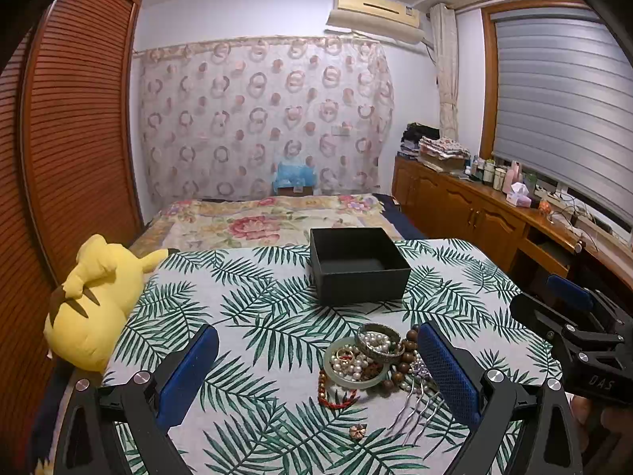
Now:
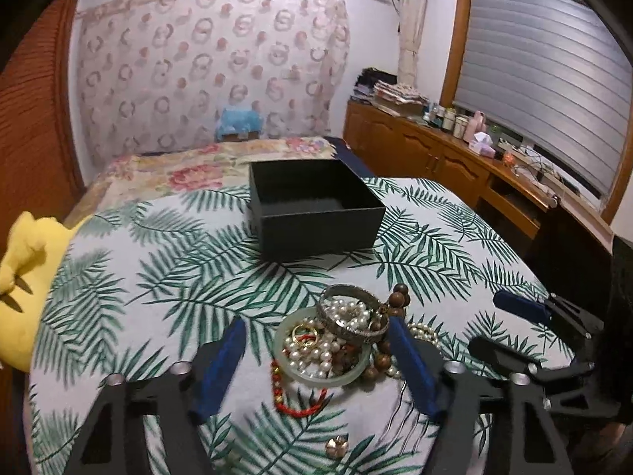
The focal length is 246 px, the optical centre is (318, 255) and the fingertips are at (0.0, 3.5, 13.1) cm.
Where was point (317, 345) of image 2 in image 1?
[352, 362]
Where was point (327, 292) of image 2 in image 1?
[363, 328]
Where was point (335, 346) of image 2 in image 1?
[365, 363]
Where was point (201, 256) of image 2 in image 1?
[272, 297]
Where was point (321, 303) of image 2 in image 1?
[358, 335]
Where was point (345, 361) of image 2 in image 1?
[371, 374]
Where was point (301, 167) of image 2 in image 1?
[351, 234]
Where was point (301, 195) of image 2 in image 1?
[351, 256]
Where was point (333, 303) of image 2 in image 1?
[366, 335]
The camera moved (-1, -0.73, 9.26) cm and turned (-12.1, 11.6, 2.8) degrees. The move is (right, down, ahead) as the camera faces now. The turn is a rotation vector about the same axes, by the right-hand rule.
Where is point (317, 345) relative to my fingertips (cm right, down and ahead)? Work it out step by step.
In image 1: (352, 362)
Lens distortion: too large to triangulate
Estimated depth: about 17.5 cm
Right of the camera: about -0.1 cm
Down from the camera: about 6.7 cm
Offset = (right, down, depth) - fingertips = (-0.1, 6.7, 17.5) - (0.0, 3.5, 13.1) = (-0.1, 3.2, 4.4) cm
Is that point where the fingertips would close? no
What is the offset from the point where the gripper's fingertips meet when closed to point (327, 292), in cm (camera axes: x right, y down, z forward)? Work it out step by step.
In image 1: (363, 328)
Lens distortion: too large to triangulate
Estimated depth: about 20.2 cm
Right of the camera = (x - centre x) * depth / focal length = (327 - 318) * 20.2 / 246 = 0.7 cm
Down from the camera = (y - centre y) * depth / focal length = (292 - 255) * 20.2 / 246 = 3.0 cm
Offset = (right, down, depth) - fingertips = (0.7, 3.0, 20.2) - (0.0, 3.5, 13.1) = (0.7, -0.5, 7.1) cm
Is that point where the fingertips would close? no
